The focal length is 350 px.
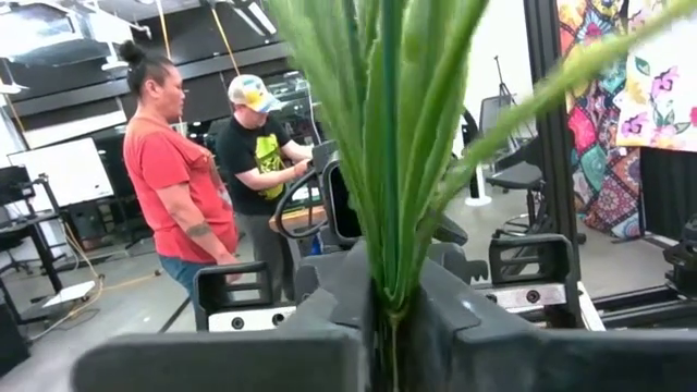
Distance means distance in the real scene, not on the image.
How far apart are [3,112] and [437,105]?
618.8 centimetres

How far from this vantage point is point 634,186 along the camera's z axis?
2.424m

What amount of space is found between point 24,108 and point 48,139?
1.485 ft

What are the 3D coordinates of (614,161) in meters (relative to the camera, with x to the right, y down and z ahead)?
(1.916, -0.274, 2.546)

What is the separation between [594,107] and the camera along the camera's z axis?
2628 mm

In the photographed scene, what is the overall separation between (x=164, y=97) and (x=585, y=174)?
3070mm

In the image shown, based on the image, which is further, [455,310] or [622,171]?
[622,171]

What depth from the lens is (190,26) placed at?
450.4cm

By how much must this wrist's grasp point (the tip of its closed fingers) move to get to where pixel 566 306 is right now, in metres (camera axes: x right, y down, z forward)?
(0.095, 0.033, 0.061)

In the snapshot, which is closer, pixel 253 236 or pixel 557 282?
pixel 557 282

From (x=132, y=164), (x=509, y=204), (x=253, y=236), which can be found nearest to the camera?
(x=132, y=164)

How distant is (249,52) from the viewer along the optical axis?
4644 millimetres

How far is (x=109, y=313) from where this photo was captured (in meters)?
3.261

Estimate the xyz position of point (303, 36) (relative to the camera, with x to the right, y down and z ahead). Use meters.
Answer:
(-0.012, -0.039, 0.084)

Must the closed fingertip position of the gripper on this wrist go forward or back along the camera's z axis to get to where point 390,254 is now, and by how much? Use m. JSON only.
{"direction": "back", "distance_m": 0.020}

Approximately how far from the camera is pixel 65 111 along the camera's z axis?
456.8 cm

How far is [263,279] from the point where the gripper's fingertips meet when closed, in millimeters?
99

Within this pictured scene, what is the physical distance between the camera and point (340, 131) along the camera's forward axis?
0.087m

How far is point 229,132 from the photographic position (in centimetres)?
177.5

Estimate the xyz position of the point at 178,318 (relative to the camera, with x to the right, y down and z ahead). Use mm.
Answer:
(-1455, 998, 2933)

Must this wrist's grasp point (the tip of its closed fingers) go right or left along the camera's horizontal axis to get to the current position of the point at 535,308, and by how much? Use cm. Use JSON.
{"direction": "right", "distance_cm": 8.0}

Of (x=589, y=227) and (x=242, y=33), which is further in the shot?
(x=242, y=33)

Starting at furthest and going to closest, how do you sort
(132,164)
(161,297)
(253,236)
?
1. (161,297)
2. (253,236)
3. (132,164)

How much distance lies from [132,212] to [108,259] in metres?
0.719

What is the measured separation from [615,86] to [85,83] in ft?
18.573

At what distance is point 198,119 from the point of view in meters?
4.809

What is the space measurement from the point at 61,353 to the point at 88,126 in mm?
3135
